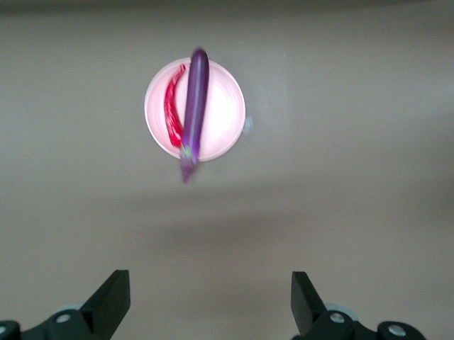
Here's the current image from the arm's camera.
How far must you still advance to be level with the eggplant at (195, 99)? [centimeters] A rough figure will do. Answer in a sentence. Along the gripper's pointing direction, the eggplant at (195, 99) lies ahead of the fingertips by 37 cm.
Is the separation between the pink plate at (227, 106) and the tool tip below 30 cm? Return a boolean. false
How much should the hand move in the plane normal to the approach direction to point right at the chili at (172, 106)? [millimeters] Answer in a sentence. Aligning the claw with the chili at (172, 106) in the end effector's frame takes 104 mm left and 160 mm up.
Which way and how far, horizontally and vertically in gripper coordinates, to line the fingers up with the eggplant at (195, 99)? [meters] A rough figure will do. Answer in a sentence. In the gripper's frame, pointing the fingers straight at the eggplant at (195, 99) calls for a shift of 0.05 m left and 0.17 m up.
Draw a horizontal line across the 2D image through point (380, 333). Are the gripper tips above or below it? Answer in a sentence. In the 2D image, the gripper tips are above point (380, 333).
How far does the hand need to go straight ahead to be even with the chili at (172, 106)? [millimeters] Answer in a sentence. Only counting the approach direction, the chili at (172, 106) is forward of the fingertip plane by 394 mm.
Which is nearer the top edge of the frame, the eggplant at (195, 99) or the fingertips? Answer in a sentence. The eggplant at (195, 99) is closer to the top edge than the fingertips.
